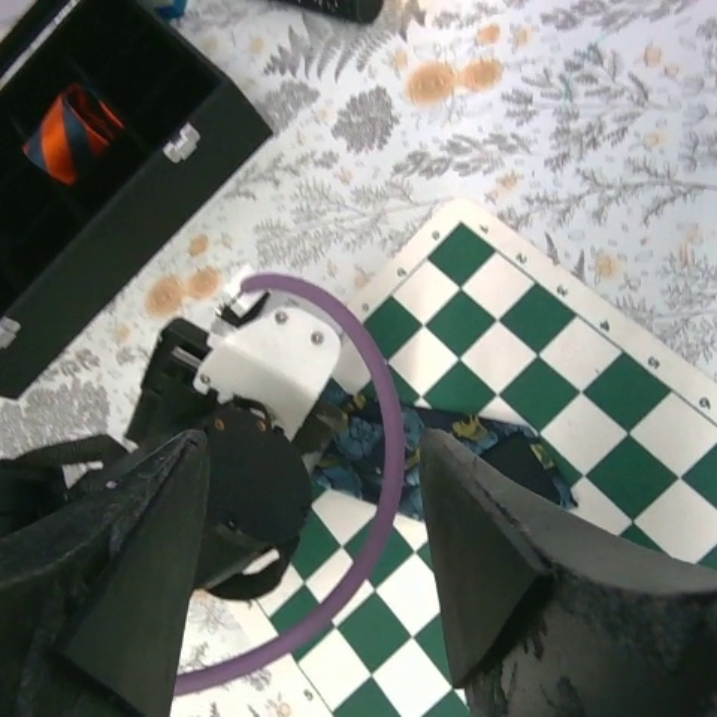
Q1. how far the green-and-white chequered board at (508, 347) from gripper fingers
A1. approximately 12.5 inches

